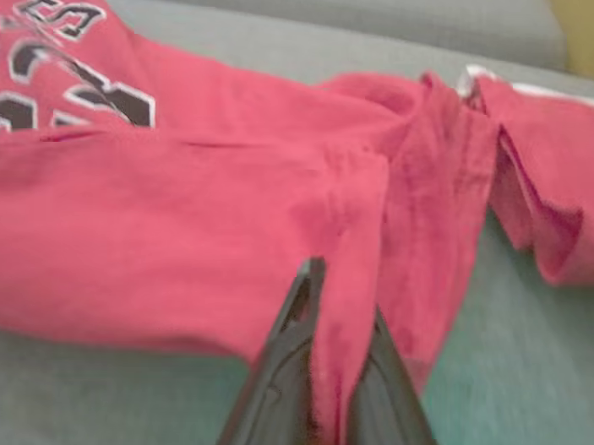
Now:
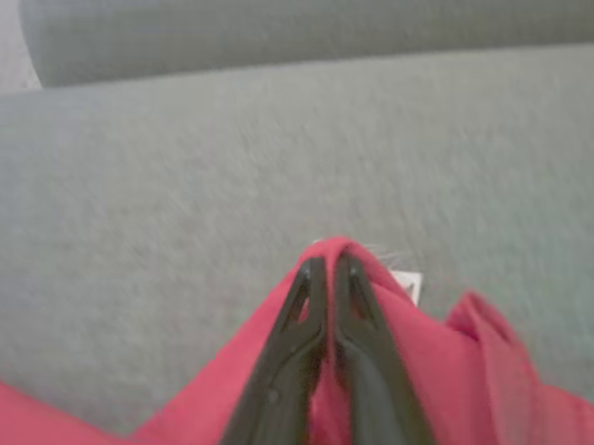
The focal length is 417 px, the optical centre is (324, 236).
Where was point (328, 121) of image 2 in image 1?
[322, 22]
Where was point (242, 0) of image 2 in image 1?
[282, 7]
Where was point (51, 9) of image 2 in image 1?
out of view
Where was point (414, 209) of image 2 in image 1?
[354, 51]
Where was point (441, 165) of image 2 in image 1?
[371, 44]
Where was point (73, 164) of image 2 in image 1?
[188, 5]
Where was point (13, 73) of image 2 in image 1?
hidden
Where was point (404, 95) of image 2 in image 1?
[361, 25]
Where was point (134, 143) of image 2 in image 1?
[222, 7]
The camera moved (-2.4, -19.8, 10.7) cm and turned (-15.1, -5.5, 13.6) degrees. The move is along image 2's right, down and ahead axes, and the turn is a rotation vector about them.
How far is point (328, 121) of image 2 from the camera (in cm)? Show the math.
Same point in image 1: (322, 22)
Lens distortion: small
Corrected for the turn = (322, 22) rotated by (15.1, 5.5, -13.6) degrees = (290, -138)
Shift in y = -138 - 121 = -259 px
Pixels from centre = -138 - 236 = -374 px
Depth = (focal length * move down - pixels from centre * move ahead) / shift = (417 * (-19.8) - (-374) * 10.7) / (-259) = (-8256.6 - (-4001.8)) / (-259) = -4254.8 / (-259) = 16.4 cm
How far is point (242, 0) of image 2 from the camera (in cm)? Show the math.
Same point in image 1: (282, 7)
Lens distortion: small
Corrected for the turn = (282, 7) rotated by (15.1, 5.5, -13.6) degrees = (240, -143)
Shift in y = -143 - 0 = -143 px
Pixels from centre = -143 - 236 = -379 px
Depth = (focal length * move down - pixels from centre * move ahead) / shift = (417 * (-19.8) - (-379) * 10.7) / (-143) = (-8256.6 - (-4055.3)) / (-143) = -4201.3 / (-143) = 29.4 cm
